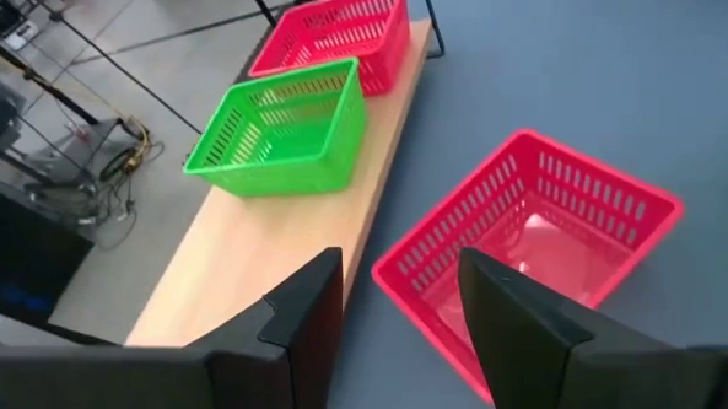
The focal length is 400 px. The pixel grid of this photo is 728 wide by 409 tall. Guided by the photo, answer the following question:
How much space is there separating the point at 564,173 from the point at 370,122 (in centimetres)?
17.8

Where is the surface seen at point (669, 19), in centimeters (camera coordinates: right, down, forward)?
(28.3, -17.2, 36.1)

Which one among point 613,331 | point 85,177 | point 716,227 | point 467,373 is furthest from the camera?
point 85,177

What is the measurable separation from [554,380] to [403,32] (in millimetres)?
392

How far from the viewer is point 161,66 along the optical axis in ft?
11.56

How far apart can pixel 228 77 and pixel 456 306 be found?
2.92 metres

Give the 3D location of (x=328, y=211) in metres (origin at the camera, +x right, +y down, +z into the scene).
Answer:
(-0.030, 0.006, 0.335)

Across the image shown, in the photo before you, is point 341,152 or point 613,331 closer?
point 613,331

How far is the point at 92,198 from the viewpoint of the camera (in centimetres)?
267.5

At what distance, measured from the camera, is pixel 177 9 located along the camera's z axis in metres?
4.19

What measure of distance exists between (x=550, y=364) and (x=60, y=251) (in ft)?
9.14

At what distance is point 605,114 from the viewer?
33.3cm

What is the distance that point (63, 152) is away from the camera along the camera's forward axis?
9.580 feet

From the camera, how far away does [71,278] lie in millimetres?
2263

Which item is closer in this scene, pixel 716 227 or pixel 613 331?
pixel 613 331

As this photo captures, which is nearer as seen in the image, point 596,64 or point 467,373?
point 467,373

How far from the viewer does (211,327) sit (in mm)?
317

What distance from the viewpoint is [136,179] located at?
2.60 m

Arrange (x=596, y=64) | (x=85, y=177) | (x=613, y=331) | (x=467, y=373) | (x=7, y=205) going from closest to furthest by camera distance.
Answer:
(x=613, y=331) < (x=467, y=373) < (x=596, y=64) < (x=7, y=205) < (x=85, y=177)

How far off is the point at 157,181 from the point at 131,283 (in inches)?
29.02

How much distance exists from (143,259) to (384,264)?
2144 millimetres

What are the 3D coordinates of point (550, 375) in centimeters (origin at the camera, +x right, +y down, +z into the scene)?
(2.9, 2.7, 6.2)

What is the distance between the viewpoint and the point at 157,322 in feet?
1.13
